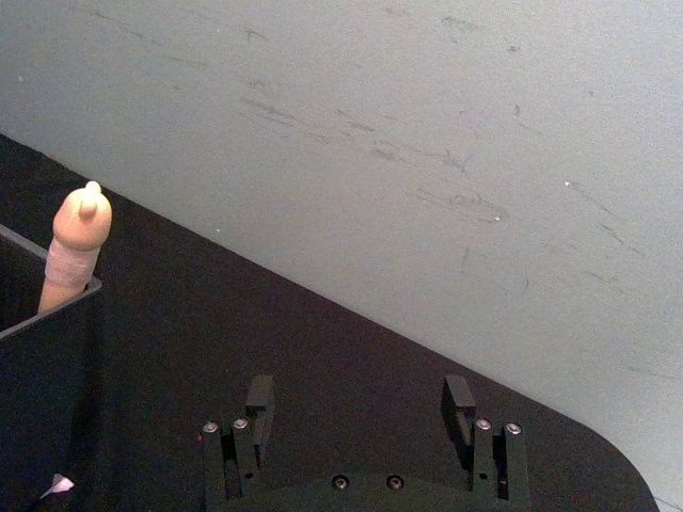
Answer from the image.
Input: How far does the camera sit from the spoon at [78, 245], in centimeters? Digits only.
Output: 14.2
